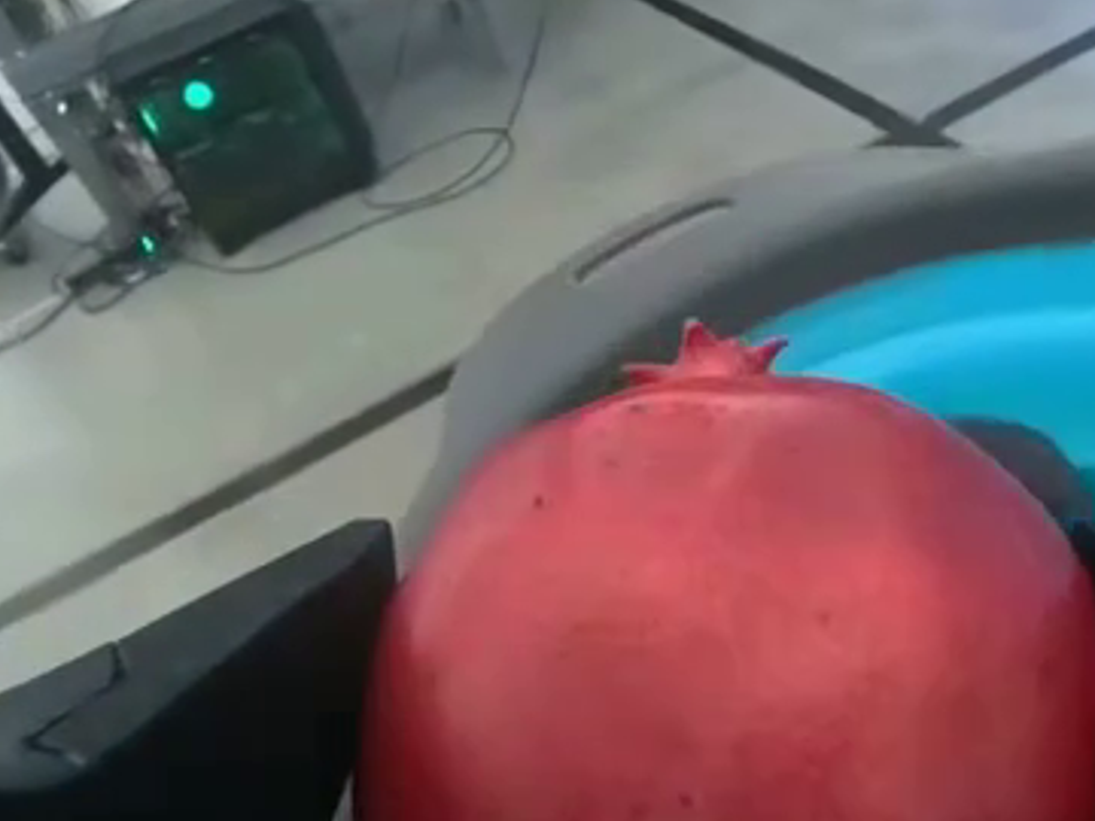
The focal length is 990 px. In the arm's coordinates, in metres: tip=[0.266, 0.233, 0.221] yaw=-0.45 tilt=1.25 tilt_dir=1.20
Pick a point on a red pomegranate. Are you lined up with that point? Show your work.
Red pomegranate: at (728, 643)
Where the gripper would land if lowered straight down: (751, 565)
Error right in the image: about 0.001 m
Error up in the image: about -0.026 m
Image right, in the arm's axes = (cos(yaw), sin(yaw)) = (cos(-0.45), sin(-0.45)) = (0.900, -0.435)
Image up, in the arm's axes = (-sin(yaw), cos(yaw)) = (0.435, 0.900)
Move = error right * image right + error up * image up = 0.001 * (0.900, -0.435) + (-0.026) * (0.435, 0.900) = (-0.010, -0.024) m
Goal = tip + move = (0.266, 0.233) + (-0.010, -0.024) = (0.256, 0.209) m
Distance to move = sqrt((-0.010)^2 + (-0.024)^2) = 0.026 m
Lined up (within 0.02 m)? 0.026 >= 0.02, so no
